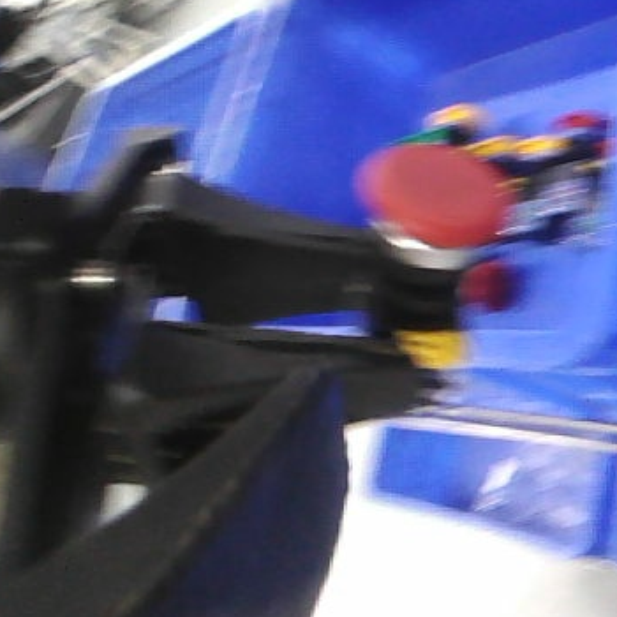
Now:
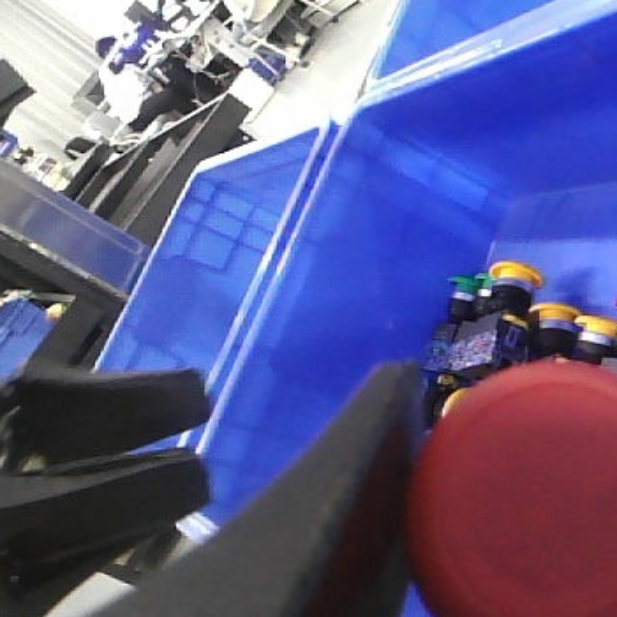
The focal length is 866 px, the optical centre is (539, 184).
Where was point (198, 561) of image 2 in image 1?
on the gripper
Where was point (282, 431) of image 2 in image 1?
hidden
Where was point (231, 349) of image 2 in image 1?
hidden
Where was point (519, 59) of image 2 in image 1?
out of view
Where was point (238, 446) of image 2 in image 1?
hidden
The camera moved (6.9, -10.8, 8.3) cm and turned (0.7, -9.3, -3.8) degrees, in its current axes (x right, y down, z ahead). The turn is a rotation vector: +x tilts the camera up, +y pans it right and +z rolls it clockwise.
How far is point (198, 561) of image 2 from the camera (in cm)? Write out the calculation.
Same point in image 1: it moves with the camera, so can't triangulate
Estimated depth ≈ 7.1 cm
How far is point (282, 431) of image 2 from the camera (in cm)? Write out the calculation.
Same point in image 1: hidden, so can't triangulate
Estimated depth ≈ 62.6 cm
